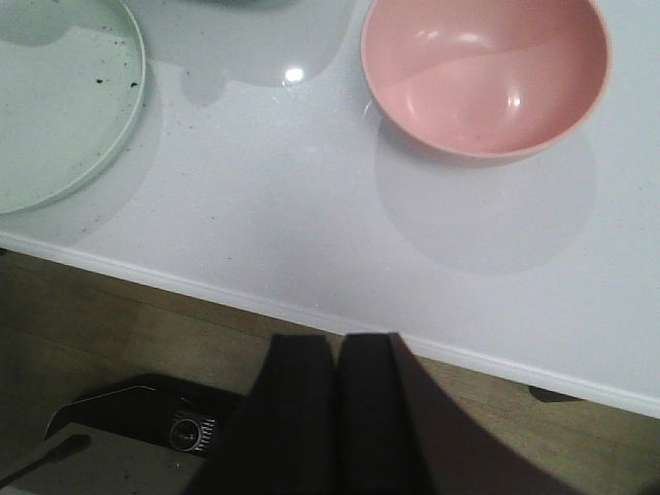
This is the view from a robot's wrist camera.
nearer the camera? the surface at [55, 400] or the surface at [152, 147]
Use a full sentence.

Between the surface at [55, 400] and the surface at [152, 147], the one more in the foreground is the surface at [152, 147].

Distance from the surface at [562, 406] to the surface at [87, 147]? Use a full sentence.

The actual distance between the surface at [87, 147] and the surface at [562, 406] is close to 99.0 cm.

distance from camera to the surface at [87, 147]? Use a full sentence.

The surface at [87, 147] lies at roughly 33.8 cm from the camera.

